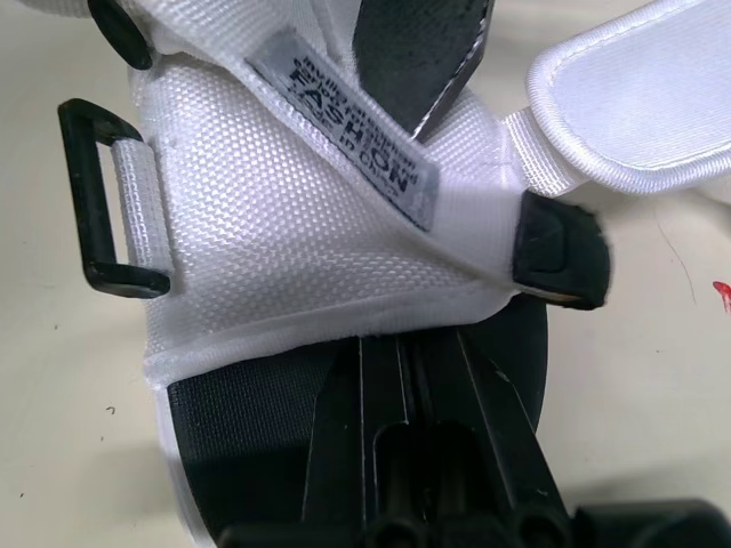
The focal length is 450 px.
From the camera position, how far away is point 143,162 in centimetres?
7.6

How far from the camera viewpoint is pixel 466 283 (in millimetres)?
73

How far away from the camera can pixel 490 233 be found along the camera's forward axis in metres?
0.074

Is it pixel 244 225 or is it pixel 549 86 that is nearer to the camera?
pixel 244 225

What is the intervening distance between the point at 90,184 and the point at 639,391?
14.0 centimetres

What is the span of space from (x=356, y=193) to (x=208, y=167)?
0.087 feet

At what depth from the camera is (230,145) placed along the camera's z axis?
0.246ft

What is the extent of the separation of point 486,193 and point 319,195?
0.029 meters

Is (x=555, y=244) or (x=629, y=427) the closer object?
(x=555, y=244)

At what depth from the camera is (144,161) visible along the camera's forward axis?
7.6 centimetres

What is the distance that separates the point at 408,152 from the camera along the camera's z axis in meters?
0.073

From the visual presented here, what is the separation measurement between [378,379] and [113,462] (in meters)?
0.068

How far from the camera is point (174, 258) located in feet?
0.250

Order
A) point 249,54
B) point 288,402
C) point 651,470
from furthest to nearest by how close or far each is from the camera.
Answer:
point 651,470
point 288,402
point 249,54

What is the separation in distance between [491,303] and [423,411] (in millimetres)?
23

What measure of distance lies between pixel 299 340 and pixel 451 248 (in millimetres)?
29

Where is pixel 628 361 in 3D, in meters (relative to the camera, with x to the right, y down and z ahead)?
(0.076, 0.025, 0.129)

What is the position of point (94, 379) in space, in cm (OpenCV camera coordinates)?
(-6.3, 2.4, 10.1)

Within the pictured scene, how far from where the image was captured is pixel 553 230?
0.248ft

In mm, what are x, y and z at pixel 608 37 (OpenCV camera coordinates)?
(53, -52, 97)

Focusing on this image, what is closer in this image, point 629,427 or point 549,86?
point 549,86

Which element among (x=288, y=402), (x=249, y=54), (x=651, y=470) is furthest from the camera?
(x=651, y=470)

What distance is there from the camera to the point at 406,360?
0.072 meters
